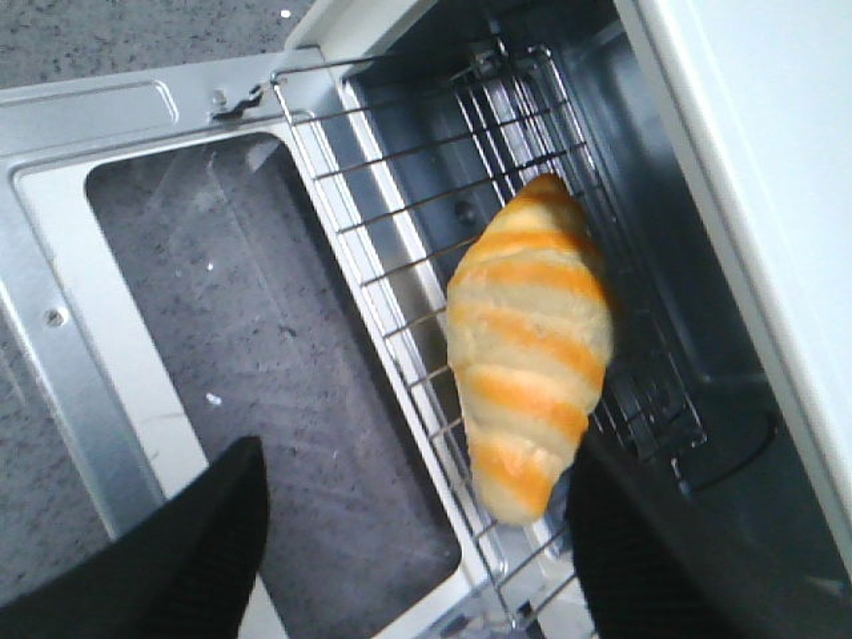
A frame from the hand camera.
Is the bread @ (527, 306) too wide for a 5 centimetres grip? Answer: yes
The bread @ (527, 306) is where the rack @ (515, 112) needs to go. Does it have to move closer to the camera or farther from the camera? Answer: closer
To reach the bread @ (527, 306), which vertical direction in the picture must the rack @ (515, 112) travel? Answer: down
